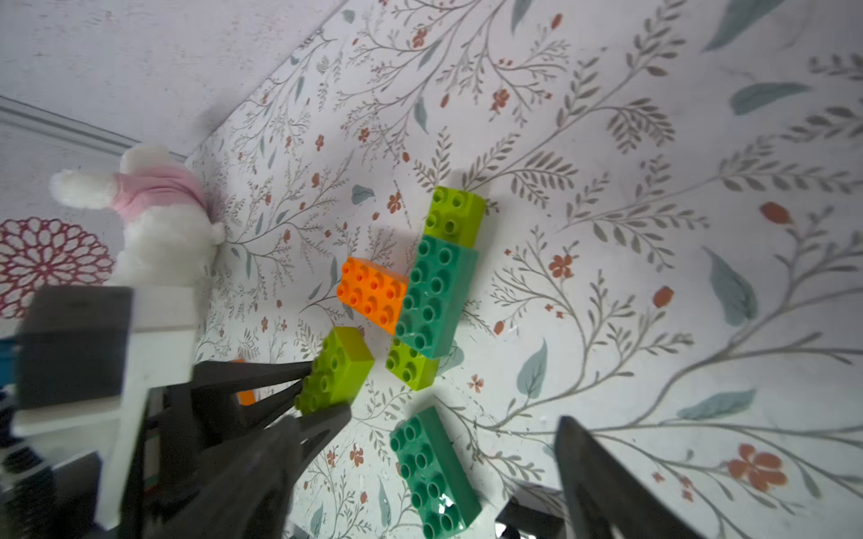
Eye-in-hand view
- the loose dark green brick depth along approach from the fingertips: 2.1 in.
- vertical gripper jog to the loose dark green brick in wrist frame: 4.3 in down.
